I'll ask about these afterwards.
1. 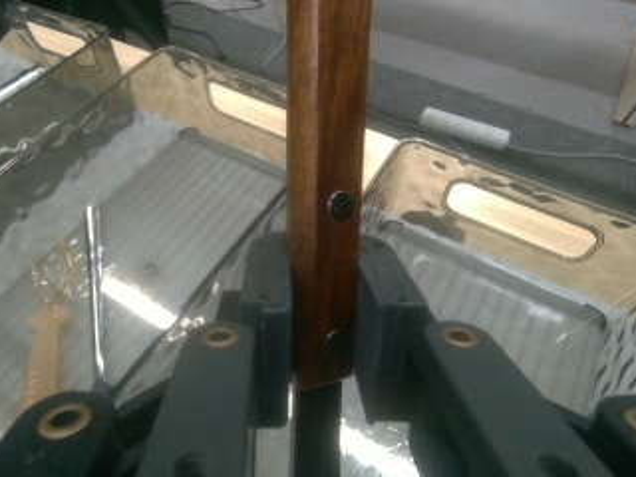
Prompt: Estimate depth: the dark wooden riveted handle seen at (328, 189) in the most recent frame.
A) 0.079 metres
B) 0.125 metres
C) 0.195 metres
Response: A

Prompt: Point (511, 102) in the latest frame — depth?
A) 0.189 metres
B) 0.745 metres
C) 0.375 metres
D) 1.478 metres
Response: D

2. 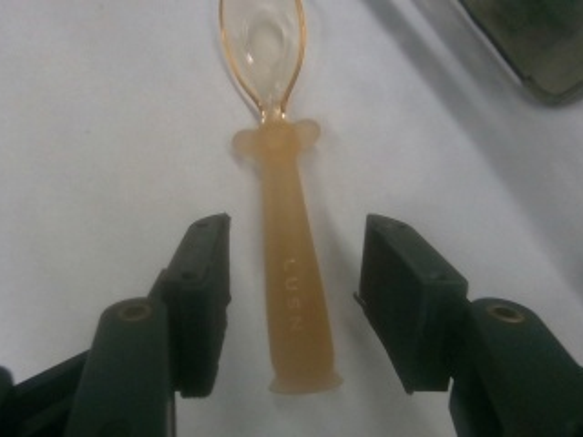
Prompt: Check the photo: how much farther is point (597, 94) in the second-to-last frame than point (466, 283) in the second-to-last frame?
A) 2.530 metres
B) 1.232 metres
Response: B

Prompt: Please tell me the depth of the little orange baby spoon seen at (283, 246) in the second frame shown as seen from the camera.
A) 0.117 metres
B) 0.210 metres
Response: A

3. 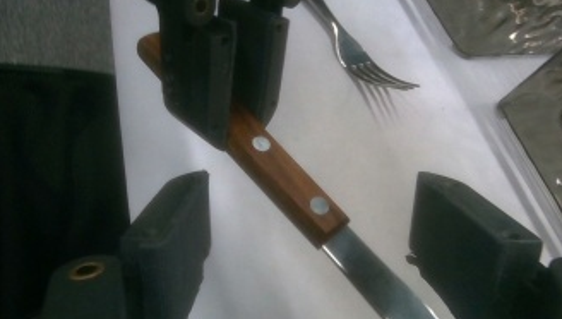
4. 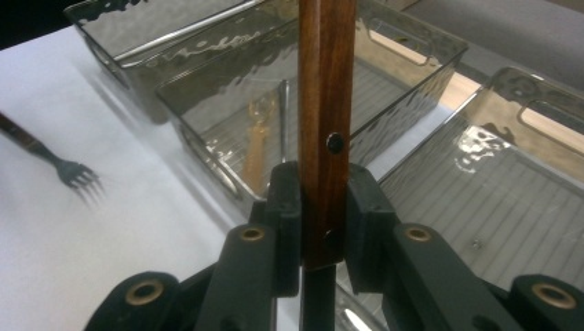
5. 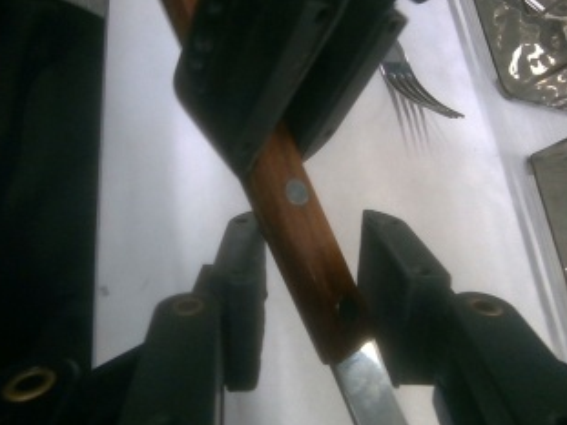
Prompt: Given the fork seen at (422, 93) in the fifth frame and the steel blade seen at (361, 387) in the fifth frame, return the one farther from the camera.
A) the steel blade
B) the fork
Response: B

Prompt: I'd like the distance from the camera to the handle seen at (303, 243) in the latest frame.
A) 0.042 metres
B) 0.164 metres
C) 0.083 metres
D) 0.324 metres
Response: C

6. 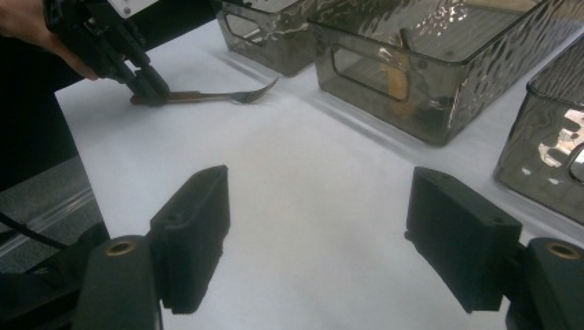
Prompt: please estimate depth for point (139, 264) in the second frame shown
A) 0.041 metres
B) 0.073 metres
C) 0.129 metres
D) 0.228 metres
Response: C

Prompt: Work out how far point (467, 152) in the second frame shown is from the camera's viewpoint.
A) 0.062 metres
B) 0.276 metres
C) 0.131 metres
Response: C

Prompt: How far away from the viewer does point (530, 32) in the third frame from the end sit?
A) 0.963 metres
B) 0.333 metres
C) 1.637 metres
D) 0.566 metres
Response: C

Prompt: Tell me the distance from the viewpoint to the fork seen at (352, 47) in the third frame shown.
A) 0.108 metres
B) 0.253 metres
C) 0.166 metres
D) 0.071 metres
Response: B

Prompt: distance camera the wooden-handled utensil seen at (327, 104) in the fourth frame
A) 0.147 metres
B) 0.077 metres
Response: B

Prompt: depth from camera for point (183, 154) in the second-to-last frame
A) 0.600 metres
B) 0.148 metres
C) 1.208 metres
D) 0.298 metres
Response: B

